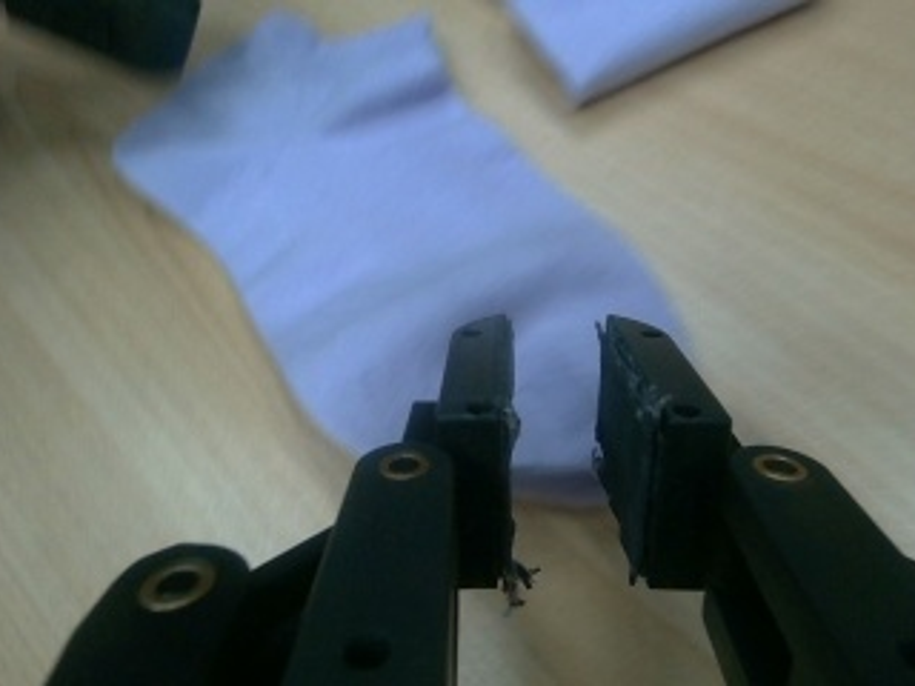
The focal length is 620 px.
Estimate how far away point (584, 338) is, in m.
0.125
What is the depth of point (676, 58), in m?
0.170
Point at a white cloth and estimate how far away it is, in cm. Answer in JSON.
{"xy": [387, 230], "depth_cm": 16.3}
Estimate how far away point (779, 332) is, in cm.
14.0
